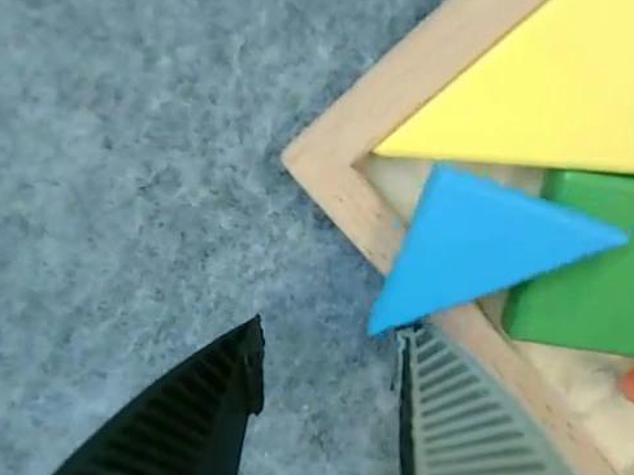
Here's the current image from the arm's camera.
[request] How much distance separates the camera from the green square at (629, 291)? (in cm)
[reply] 11.4 cm
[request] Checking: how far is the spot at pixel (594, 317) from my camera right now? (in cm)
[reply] 11.6 cm
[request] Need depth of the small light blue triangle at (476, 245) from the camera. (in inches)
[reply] 4.1 in
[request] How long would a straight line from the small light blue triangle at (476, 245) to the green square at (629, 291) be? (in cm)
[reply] 3.5 cm
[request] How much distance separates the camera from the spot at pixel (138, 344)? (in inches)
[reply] 5.2 in
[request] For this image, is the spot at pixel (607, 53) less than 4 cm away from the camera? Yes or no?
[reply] no
